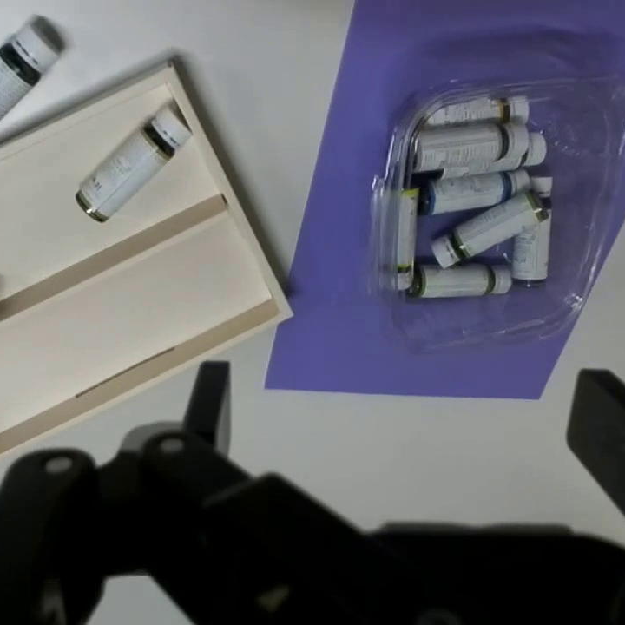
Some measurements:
Centring the box at x=129, y=293 horizontally in the photo means moving it to the right.
Considering only the image's vertical axis, the way the box at x=129, y=293 lies from the white-capped bottle at x=121, y=174 is down.
Centring the white-capped bottle at x=121, y=174 horizontally in the photo means moving it to the right.
